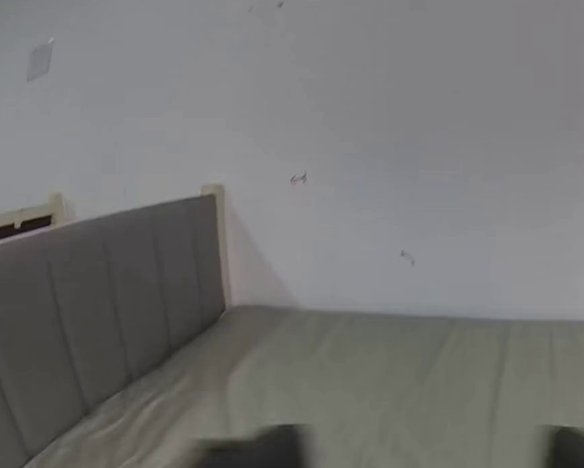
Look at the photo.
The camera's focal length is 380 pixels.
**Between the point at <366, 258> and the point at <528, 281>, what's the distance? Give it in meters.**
0.49 meters.

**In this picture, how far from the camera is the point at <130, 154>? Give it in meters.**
1.37 meters.

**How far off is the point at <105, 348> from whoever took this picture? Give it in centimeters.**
76 centimeters.

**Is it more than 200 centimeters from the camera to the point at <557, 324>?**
No.

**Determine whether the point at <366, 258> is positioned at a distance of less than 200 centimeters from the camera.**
Yes.

